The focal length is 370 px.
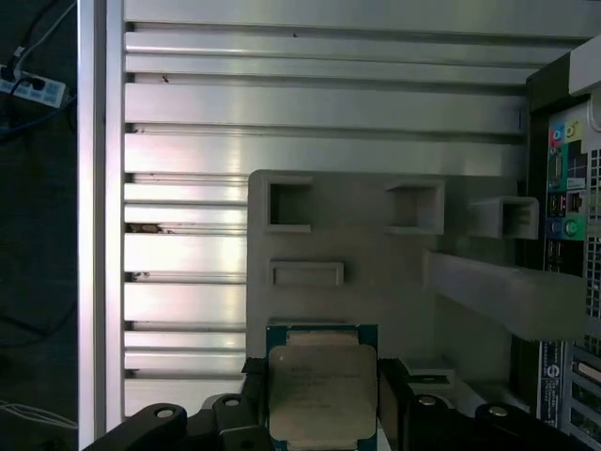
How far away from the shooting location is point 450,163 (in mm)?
301

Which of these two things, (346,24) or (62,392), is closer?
(346,24)

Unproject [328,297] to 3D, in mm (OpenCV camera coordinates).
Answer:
(22, 53, 295)

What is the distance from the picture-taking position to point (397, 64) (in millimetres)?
298

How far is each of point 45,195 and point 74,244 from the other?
0.549 ft

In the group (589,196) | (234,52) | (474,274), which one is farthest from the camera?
(234,52)

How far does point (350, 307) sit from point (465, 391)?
116 millimetres

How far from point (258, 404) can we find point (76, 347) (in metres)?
1.23

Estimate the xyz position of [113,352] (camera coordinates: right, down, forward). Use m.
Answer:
(-0.152, 0.100, 0.299)

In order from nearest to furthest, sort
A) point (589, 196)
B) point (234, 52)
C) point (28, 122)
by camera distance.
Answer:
point (589, 196) < point (234, 52) < point (28, 122)

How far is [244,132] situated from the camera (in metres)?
0.30

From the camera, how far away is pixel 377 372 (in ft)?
0.47

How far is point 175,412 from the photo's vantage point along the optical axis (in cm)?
10.0

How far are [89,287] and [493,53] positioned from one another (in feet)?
1.24

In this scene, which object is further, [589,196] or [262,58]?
[262,58]

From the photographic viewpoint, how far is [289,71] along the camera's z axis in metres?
0.30

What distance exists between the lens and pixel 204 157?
0.30 m

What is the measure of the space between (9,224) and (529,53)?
1323 millimetres

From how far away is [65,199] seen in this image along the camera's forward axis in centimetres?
109.0

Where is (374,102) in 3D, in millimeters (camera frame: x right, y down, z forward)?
(59, -102, 298)

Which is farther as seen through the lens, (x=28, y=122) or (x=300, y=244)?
(x=28, y=122)

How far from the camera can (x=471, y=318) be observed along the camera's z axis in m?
0.30

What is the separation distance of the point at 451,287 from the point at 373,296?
0.216 ft
